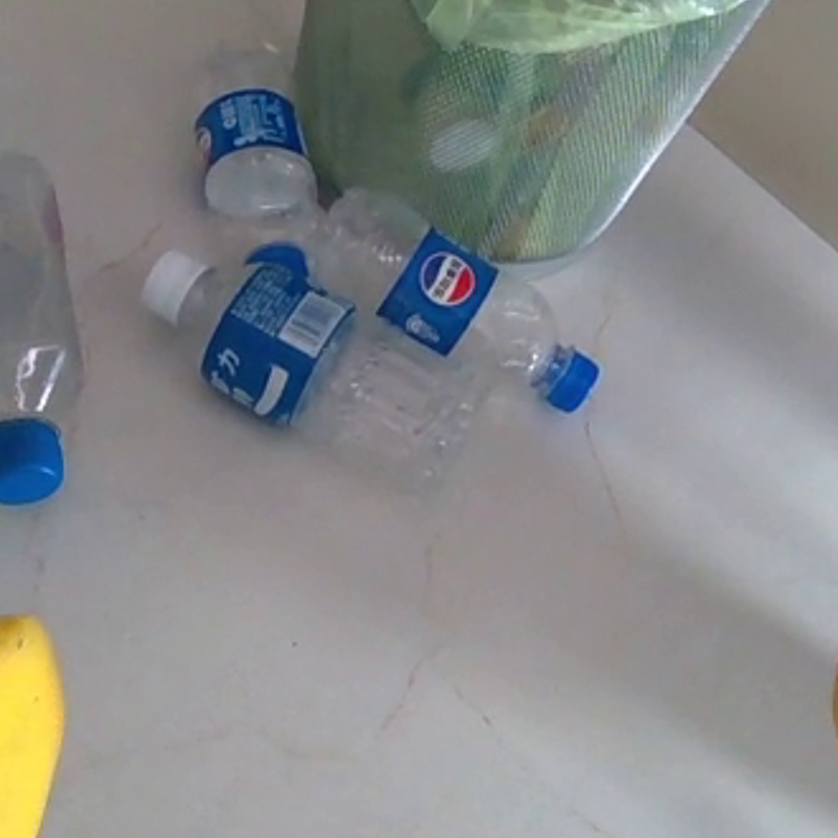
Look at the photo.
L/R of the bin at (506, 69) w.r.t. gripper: right
